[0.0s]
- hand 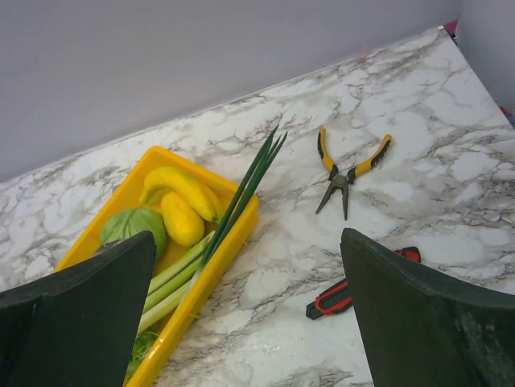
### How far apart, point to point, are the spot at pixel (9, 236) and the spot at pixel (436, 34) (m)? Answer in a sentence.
The distance is about 0.939 m.

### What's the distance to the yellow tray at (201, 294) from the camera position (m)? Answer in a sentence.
It's 0.440 m away.

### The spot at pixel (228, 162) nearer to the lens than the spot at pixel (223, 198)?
Nope.

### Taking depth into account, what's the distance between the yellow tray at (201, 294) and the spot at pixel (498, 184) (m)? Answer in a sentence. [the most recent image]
It's about 0.424 m.

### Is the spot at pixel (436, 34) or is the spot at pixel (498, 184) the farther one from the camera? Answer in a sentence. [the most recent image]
The spot at pixel (436, 34) is deeper.

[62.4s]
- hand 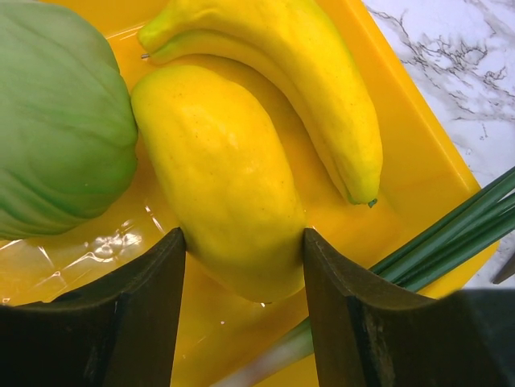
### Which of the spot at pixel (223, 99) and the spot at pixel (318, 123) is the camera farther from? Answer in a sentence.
I'd go with the spot at pixel (318, 123).

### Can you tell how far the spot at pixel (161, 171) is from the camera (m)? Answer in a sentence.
That's 0.128 m.

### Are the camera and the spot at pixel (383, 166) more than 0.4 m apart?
Nope.

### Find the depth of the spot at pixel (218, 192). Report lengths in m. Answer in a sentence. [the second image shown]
The camera is 0.122 m from the spot at pixel (218, 192).

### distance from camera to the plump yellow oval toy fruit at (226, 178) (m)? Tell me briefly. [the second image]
About 0.121 m.

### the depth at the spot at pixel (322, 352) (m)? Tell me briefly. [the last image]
Estimated at 0.100 m.

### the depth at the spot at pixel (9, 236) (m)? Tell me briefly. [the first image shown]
Roughly 0.672 m from the viewpoint.

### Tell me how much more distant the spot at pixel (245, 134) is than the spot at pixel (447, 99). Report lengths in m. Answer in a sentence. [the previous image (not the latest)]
The spot at pixel (245, 134) is 0.099 m farther back.

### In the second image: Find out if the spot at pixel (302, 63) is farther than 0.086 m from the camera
Yep.

